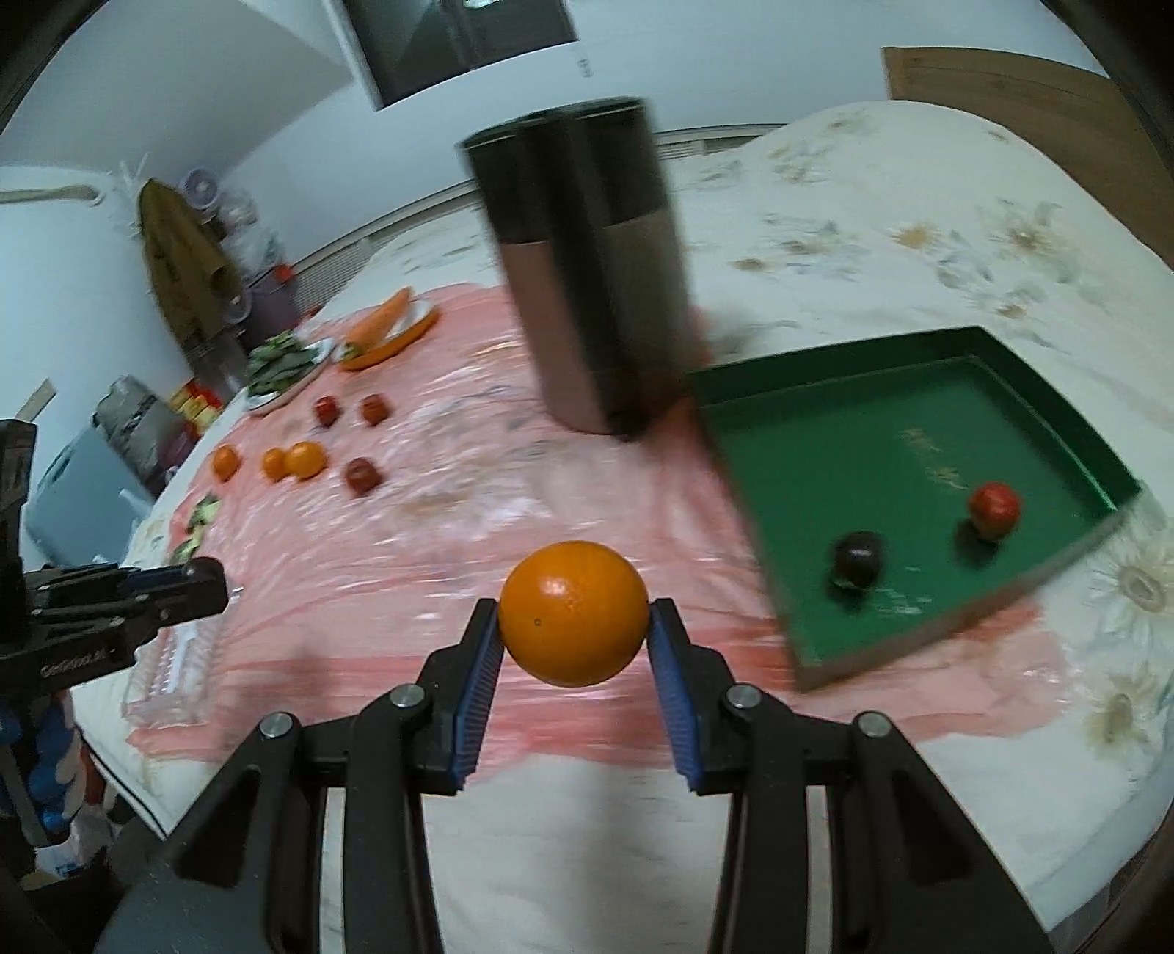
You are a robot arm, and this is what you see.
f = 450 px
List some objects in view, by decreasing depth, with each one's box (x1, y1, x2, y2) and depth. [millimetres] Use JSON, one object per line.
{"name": "white plate", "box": [333, 298, 434, 363], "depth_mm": 624}
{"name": "white plate", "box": [245, 338, 334, 416], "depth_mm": 570}
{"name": "orange carrot", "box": [340, 288, 412, 361], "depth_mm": 555}
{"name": "green leafy vegetable", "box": [247, 332, 316, 396], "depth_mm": 554}
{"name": "red tomato", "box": [314, 396, 340, 428], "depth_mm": 460}
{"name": "small orange fruit", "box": [211, 445, 241, 482], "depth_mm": 456}
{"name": "red tomato", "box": [360, 394, 391, 426], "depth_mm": 421}
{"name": "green leafy vegetable", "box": [186, 493, 221, 534], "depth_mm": 415}
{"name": "red tomato", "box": [344, 458, 383, 496], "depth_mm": 336}
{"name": "pink plastic sheet", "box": [131, 285, 1066, 770], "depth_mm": 315}
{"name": "green tray", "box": [691, 327, 1139, 688], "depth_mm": 249}
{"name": "tall black cylinder", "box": [462, 99, 700, 439], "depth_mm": 210}
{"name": "dark round fruit", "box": [832, 531, 883, 590], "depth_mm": 180}

